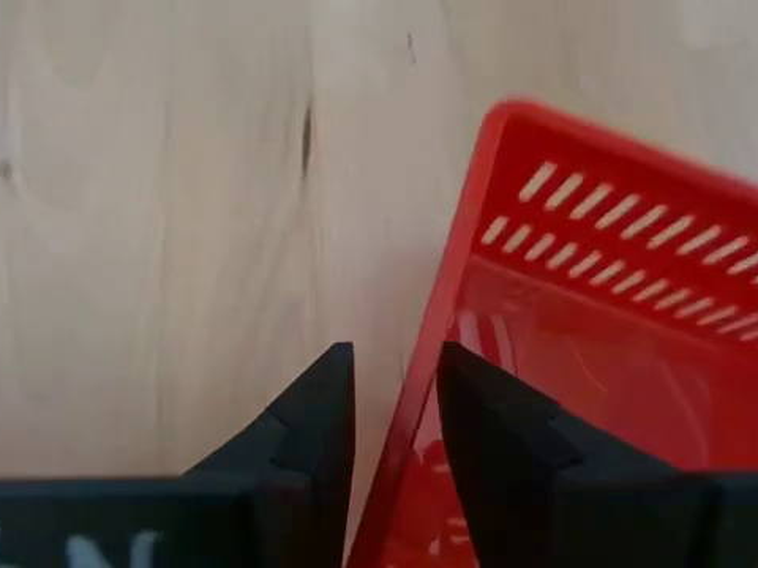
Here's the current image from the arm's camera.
In the gripper's forward direction, the gap from the tips to the red basket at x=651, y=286 measures 4 cm.
The lateral move that lines the hand up with the red basket is 8 cm to the right.
